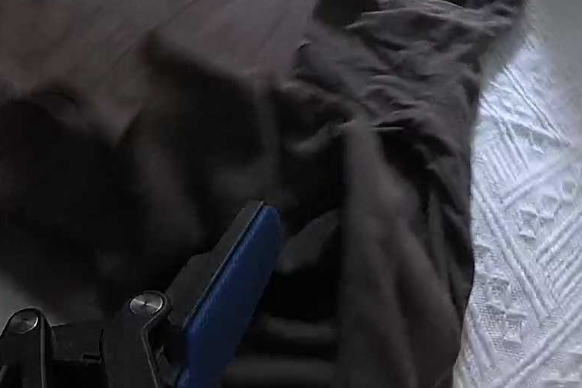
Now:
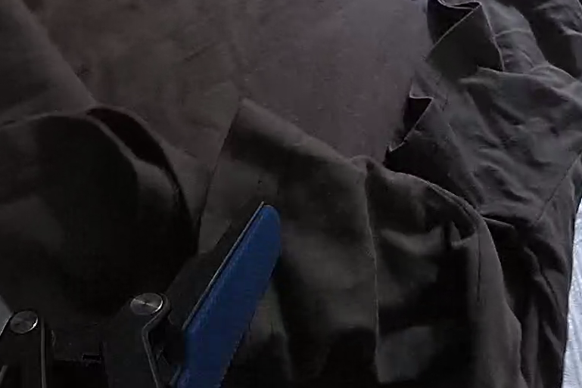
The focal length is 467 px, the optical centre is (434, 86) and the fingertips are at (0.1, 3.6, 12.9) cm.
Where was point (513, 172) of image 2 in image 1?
[402, 88]
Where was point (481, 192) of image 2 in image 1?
[374, 110]
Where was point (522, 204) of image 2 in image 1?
[410, 109]
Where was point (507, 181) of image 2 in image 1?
[395, 96]
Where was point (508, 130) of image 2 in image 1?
[393, 56]
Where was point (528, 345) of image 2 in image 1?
[431, 227]
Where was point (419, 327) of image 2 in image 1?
[317, 219]
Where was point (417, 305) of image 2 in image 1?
[313, 202]
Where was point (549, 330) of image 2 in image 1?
[451, 211]
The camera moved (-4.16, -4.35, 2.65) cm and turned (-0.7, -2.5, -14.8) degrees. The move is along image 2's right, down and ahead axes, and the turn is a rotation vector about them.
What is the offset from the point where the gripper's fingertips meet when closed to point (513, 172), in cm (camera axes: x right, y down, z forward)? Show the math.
Same point in image 1: (402, 88)
Lens distortion: small
Corrected for the turn = (402, 88) rotated by (0.7, 2.5, 14.8) degrees = (423, 77)
Parallax in y = 77 - 172 = -95 px
Pixels from centre = 77 - 86 = -9 px
Depth = (focal length * move down - pixels from centre * move ahead) / parallax = (467 * (-4.35) - (-9) * 2.65) / (-95) = (-2031.45 - (-23.85)) / (-95) = -2007.6 / (-95) = 21.1 cm
Right of the camera = (x - centre x) * depth / focal length = (513 - 434) * 21.1 / 467 = 3.6 cm
Down from the camera = (y - centre y) * depth / focal length = (172 - 86) * 21.1 / 467 = 3.9 cm
From the fingertips = (right, down, depth) - fingertips = (3.6, 3.9, 21.1) - (0.1, 3.6, 12.9) = (3.5, 0.3, 8.2) cm
If I closed now, would that point be between the fingertips? no
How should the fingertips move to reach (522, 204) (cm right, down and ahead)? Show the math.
Same point in image 1: (410, 109)
Lens distortion: small
Corrected for the turn = (410, 109) rotated by (0.7, 2.5, 14.8) degrees = (426, 99)
Parallax in y = 99 - 204 = -105 px
Pixels from centre = 99 - 86 = 13 px
Depth = (focal length * move down - pixels from centre * move ahead) / parallax = (467 * (-4.35) - 13 * 2.65) / (-105) = (-2031.45 - 34.45) / (-105) = -2065.9 / (-105) = 19.7 cm
Right of the camera: about 3.8 cm
Down from the camera: about 5.2 cm
From the fingertips = (right, down, depth) - fingertips = (3.8, 5.2, 19.7) - (0.1, 3.6, 12.9) = (3.7, 1.6, 6.8) cm
If I closed now, would that point be between the fingertips? no
